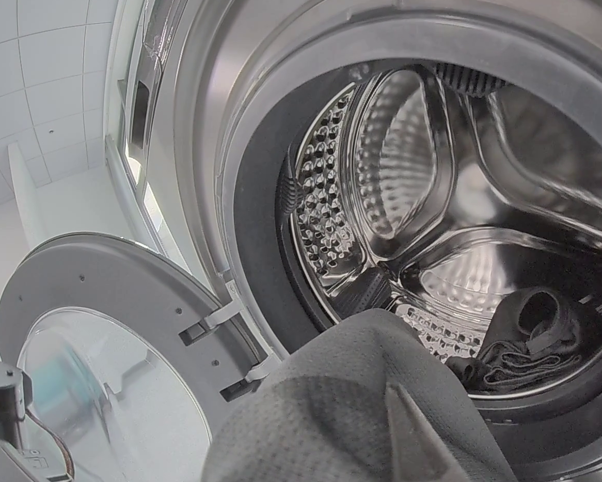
Q1. Is the camera more than 98 mm away from the surface at (520, 309)? Answer yes or no.
A1. Yes.

Q2. The surface at (542, 392) and the surface at (171, 359): distance? Reply in plain English.
A2. Just about 365 mm.

Q3. How far is the surface at (504, 97) from where the picture was taken? Reply in plain English.
A3. Its depth is about 250 mm.

Q4. Which is closest to the camera between the surface at (210, 297) and the surface at (295, 70)? Reply in plain English.
A4. Going with the surface at (295, 70).

Q5. So how far is the surface at (520, 309) from the surface at (298, 104)? Reply in plain English.
A5. It's about 258 mm.

Q6. Assess if the surface at (171, 359) is at a larger distance from the camera than the surface at (542, 392). Answer yes or no.
A6. Yes.

Q7. Find the depth of the surface at (298, 104). Reply in plain English.
A7. 145 mm from the camera.

